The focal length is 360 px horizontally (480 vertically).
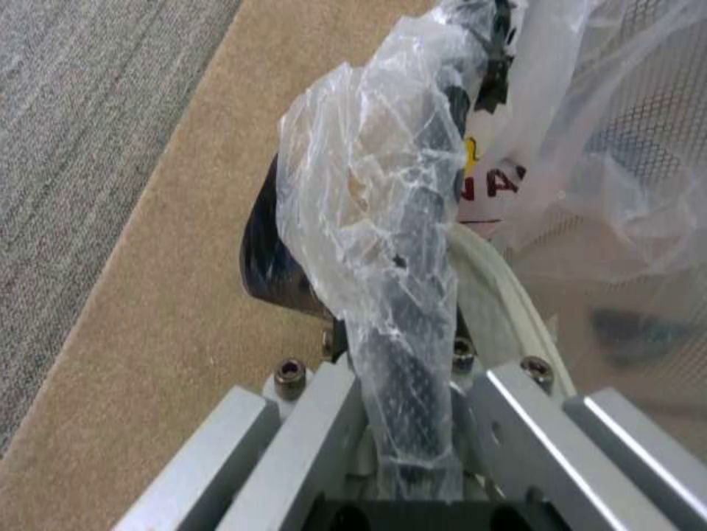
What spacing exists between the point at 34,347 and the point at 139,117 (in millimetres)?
242

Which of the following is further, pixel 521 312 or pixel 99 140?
pixel 99 140

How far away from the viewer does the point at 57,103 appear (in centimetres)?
45.7

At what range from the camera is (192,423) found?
1.256ft

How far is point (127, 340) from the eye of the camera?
1.288ft

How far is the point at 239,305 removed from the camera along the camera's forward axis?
43.3cm

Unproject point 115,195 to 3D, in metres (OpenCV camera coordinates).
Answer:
(-0.296, -0.068, 0.442)

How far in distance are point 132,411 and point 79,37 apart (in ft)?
1.301

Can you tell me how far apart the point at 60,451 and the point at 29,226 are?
199mm

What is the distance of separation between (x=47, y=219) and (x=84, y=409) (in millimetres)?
179

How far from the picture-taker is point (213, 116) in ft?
1.637

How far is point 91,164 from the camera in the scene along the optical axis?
0.446 m

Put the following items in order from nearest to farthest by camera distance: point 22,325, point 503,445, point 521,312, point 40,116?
point 503,445 → point 521,312 → point 22,325 → point 40,116

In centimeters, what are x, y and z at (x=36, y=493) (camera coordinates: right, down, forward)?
(-30.0, 15.9, 33.7)

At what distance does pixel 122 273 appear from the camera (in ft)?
1.352

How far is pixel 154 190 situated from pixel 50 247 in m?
0.119

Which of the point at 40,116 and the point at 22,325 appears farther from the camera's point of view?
the point at 40,116

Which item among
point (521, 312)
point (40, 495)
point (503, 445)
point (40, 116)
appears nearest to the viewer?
point (503, 445)

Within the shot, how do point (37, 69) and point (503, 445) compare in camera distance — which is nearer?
point (503, 445)

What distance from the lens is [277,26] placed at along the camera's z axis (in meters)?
0.573

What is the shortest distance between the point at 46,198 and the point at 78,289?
0.098 m

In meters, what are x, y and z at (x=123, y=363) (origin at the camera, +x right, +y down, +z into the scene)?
(-0.249, 0.077, 0.385)

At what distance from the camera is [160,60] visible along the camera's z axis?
20.06 inches
